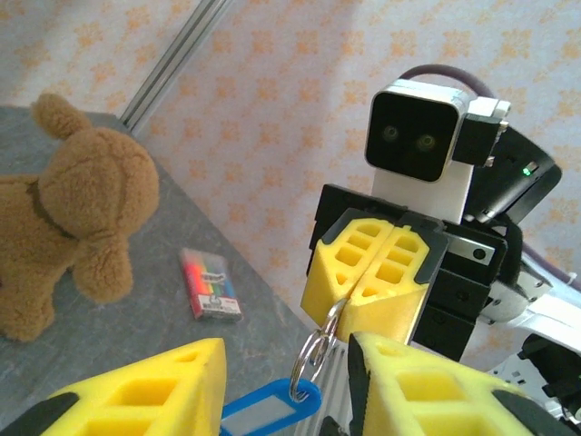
Sweeping the blue tag near (265, 411) closer to the brown teddy bear: fingers go on which side of the blue tag near (265, 411), right or left, in the camera view?
right

Using pixel coordinates with the origin at the top-left corner, does the brown teddy bear have a smaller x value than the blue tag near (265, 411)?
yes

In 'the blue tag near (265, 411) is ___ the camera than the brown teddy bear', which phrase, farther from or closer to, would make the sentence right?
closer to

